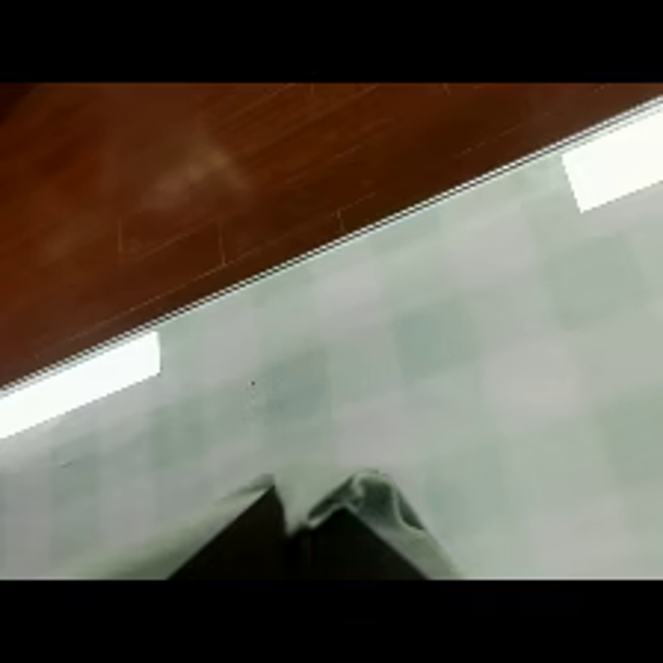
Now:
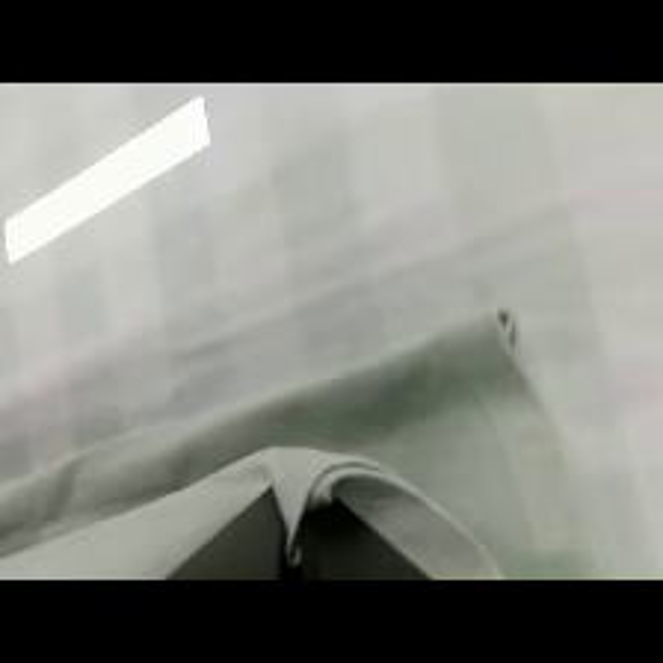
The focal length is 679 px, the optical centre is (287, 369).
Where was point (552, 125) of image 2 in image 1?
[529, 504]
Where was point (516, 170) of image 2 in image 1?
[501, 537]
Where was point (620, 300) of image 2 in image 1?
out of view
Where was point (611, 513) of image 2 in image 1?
out of view
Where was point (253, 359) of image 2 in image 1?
out of view
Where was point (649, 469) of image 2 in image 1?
out of view
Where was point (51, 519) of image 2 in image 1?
out of view
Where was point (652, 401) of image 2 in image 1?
out of view
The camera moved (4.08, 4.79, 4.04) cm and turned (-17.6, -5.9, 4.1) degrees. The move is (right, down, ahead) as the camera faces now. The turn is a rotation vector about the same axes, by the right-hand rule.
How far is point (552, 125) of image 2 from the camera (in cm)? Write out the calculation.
In image 1: (529, 504)
Lens distortion: small
Without the rotation = (529, 504) rotated by (17.6, 5.9, -4.1) degrees = (611, 274)
Disparity in y = 274 - 125 = 149 px
Pixels from centre = 274 - 369 = -95 px
Depth = (focal length * move down - pixels from centre * move ahead) / disparity = (679 * 4.79 - (-95) * 4.04) / 149 = (3252.41 - (-383.8)) / 149 = 3636.21 / 149 = 24.4 cm
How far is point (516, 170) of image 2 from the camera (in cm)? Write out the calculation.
In image 1: (501, 537)
Lens distortion: small
Without the rotation = (501, 537) rotated by (17.6, 5.9, -4.1) degrees = (579, 309)
Disparity in y = 309 - 170 = 139 px
Pixels from centre = 309 - 369 = -60 px
Depth = (focal length * move down - pixels from centre * move ahead) / disparity = (679 * 4.79 - (-60) * 4.04) / 139 = (3252.41 - (-242.4)) / 139 = 3494.81 / 139 = 25.1 cm
